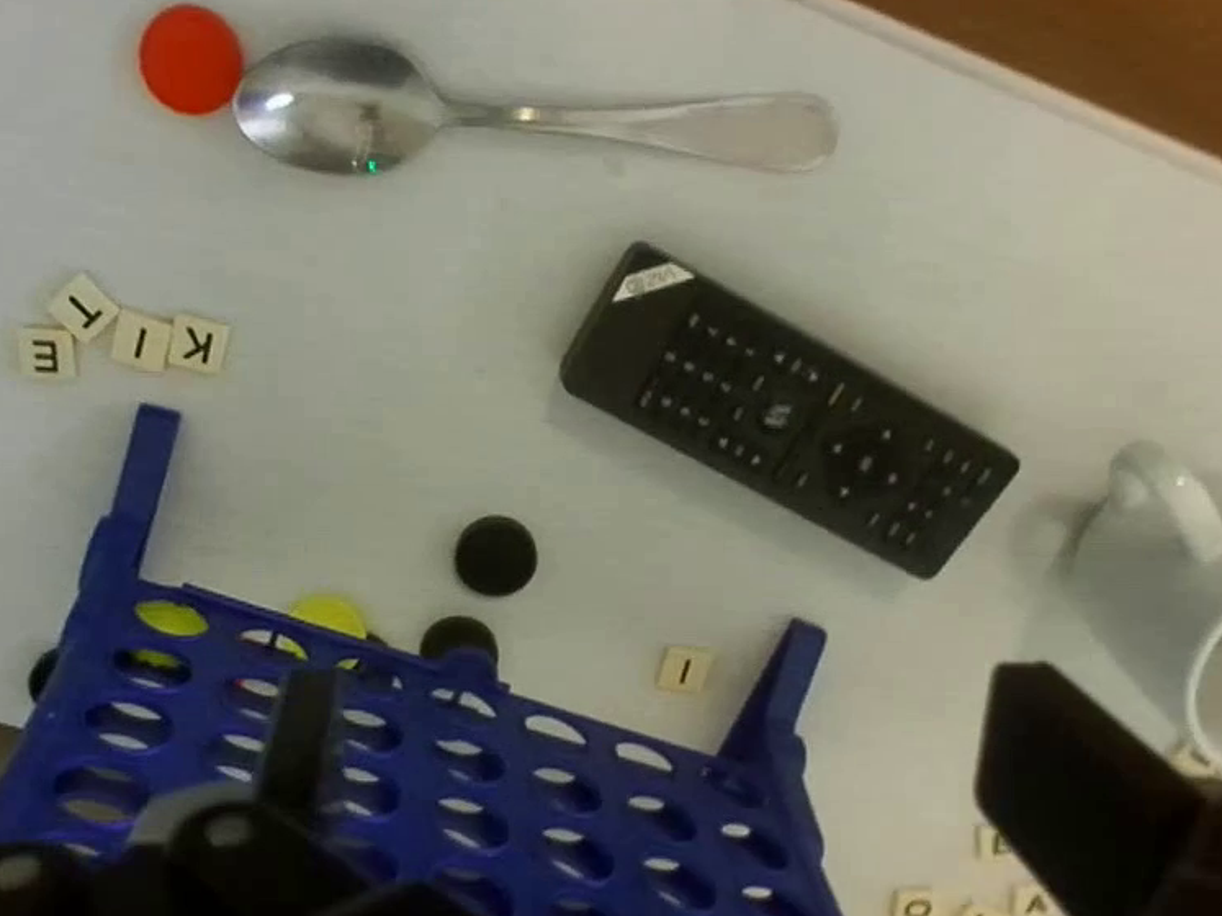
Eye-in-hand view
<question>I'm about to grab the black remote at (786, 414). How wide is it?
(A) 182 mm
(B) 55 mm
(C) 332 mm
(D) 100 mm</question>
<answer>B</answer>
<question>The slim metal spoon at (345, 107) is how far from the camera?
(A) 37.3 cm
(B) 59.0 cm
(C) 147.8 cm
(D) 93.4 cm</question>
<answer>A</answer>
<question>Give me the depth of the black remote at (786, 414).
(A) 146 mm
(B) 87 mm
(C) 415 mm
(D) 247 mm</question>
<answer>C</answer>
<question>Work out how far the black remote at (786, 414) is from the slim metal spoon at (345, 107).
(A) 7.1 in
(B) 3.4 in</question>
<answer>A</answer>
